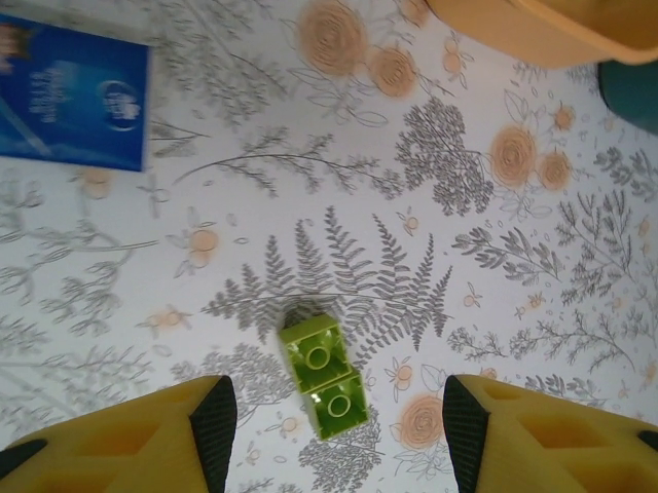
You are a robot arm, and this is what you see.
Q: If this photo were cropped to just its right half, would most of the shallow orange plastic tray at [547, 33] survive the crop?
A: yes
Q: Does the part of the shallow orange plastic tray at [547, 33] fall inside the left half of the frame?
A: no
